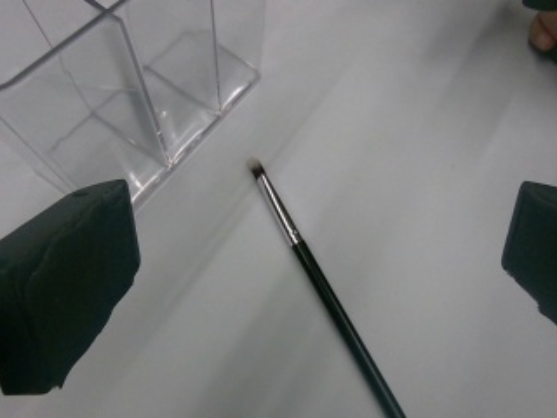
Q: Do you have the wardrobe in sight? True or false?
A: false
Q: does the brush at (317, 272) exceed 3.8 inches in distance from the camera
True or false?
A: true
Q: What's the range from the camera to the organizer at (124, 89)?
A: 5.4 inches
